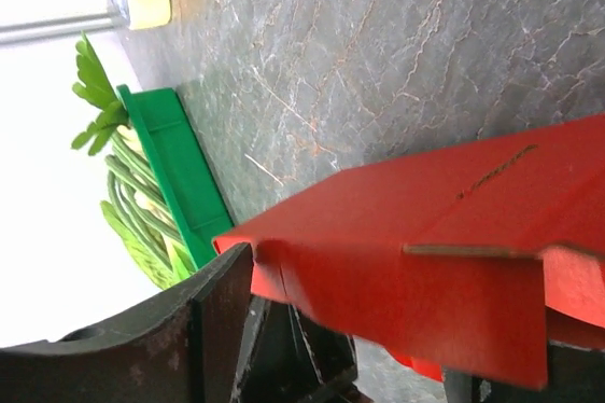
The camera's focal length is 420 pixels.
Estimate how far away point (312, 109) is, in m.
0.258
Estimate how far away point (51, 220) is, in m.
0.658
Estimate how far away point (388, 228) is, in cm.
10.3
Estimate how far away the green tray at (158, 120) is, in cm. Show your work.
Physical size ≈ 6.2 cm
Edges: (156, 178), (204, 157)
Apparent size = √((204 − 156)² + (178 − 157)²) = 52 px
Depth = focal length × physical size / apparent size = 420 × 6.2 / 52 = 50.1 cm
